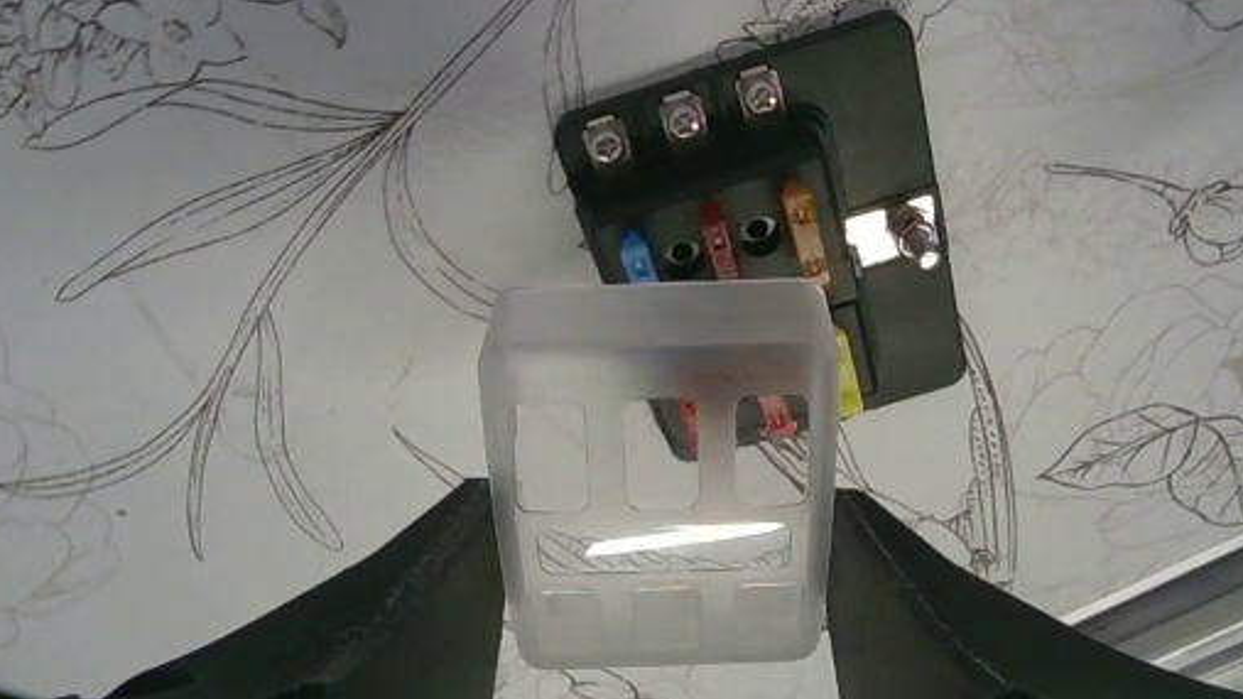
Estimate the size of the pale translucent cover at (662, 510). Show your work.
Physical span ≈ 6.0 cm
Opposite edges: (655, 286), (668, 664)
Apparent span = √((668 − 655)² + (664 − 286)²) = 378 px
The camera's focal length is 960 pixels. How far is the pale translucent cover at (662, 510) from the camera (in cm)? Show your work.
Distance = focal length × physical span / apparent span = 960 × 6.0 / 378 = 15.2 cm
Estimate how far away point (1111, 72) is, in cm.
19.0
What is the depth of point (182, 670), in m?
0.078
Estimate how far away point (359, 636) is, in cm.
8.7
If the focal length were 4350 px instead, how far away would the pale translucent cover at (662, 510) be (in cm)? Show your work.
Distance = focal length × physical span / apparent span = 4350 × 6.0 / 378 = 69.0 cm
